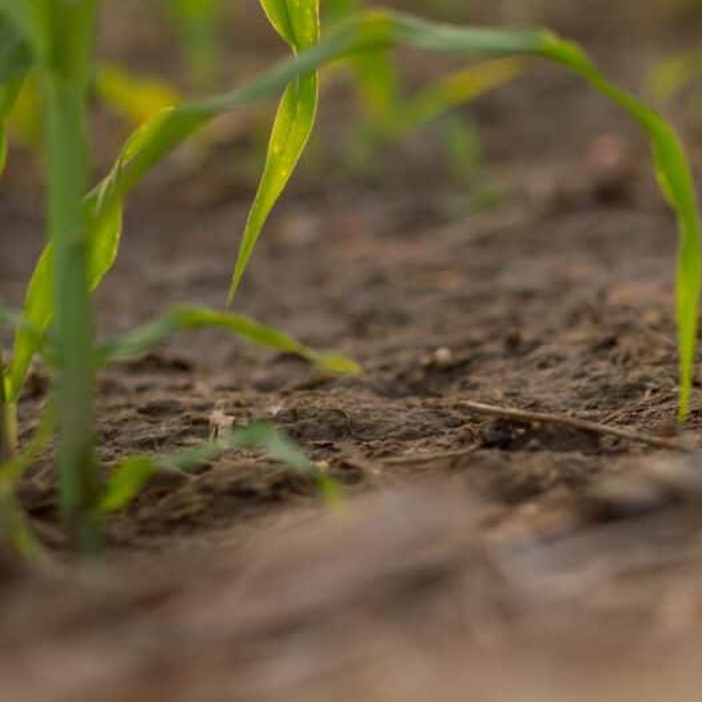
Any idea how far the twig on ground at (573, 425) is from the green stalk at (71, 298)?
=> 14.4 cm
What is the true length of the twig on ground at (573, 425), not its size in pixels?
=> 6.5 cm
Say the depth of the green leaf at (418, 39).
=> 52.0 cm
